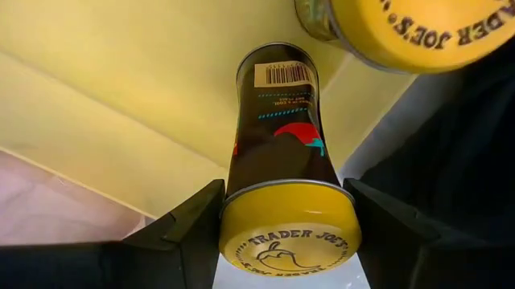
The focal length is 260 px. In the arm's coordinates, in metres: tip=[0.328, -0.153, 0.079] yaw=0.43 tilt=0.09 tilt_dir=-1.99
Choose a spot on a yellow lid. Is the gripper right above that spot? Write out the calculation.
Yellow lid: at (290, 218)
Spot straight below the gripper: (287, 190)
Offset right in the image: about -0.001 m
Offset up in the image: about 0.015 m (as if seen from straight overhead; perspective puts the point's pixel below the landing spot)
Image right, in the arm's axes = (cos(yaw), sin(yaw)) = (cos(0.43), sin(0.43)) = (0.909, 0.417)
Image up, in the arm's axes = (-sin(yaw), cos(yaw)) = (-0.417, 0.909)
Move = offset right * image right + offset up * image up = -0.001 * (0.909, 0.417) + 0.015 * (-0.417, 0.909) = (-0.007, 0.013) m
New position = tip + move = (0.328, -0.153) + (-0.007, 0.013) = (0.321, -0.140) m
Distance to move = sqrt((-0.007)^2 + 0.013^2) = 0.015 m
Lined up (within 0.02 m)? 0.015 < 0.02, so yes
